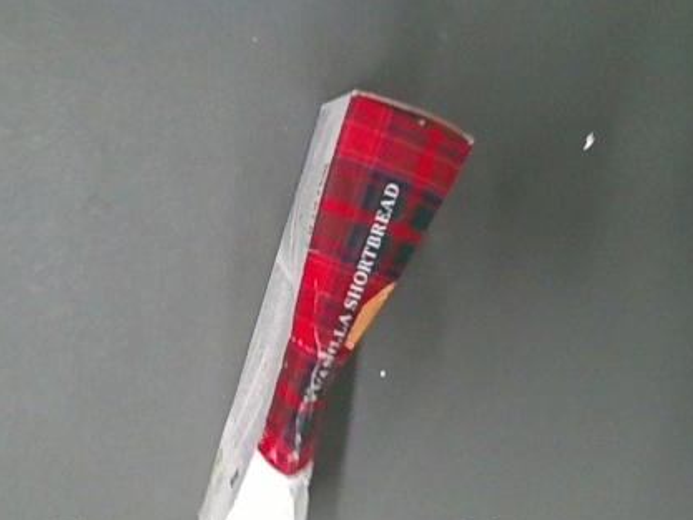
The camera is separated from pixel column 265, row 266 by 31 centimetres.
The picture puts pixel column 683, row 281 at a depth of 35 centimetres.
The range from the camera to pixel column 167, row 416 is 31 centimetres.
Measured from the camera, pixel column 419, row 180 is 20 centimetres away.
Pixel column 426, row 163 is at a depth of 20 centimetres.
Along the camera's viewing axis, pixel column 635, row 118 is 32 centimetres out.
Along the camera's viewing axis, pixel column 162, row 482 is 32 centimetres out.
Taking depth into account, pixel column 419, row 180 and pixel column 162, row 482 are 22 centimetres apart.
